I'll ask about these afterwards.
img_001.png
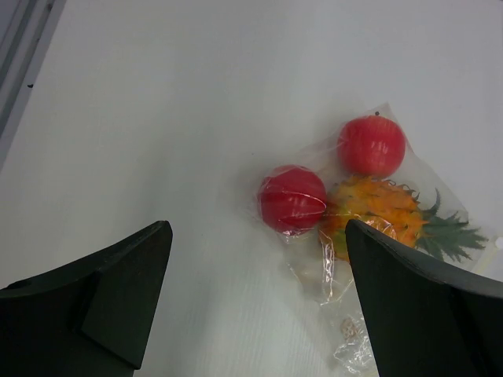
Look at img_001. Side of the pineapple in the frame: right.
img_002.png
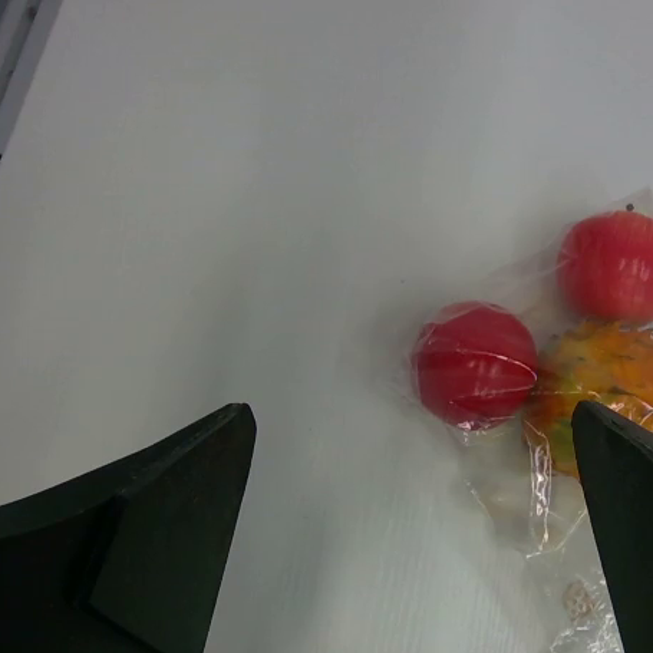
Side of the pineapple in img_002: right.
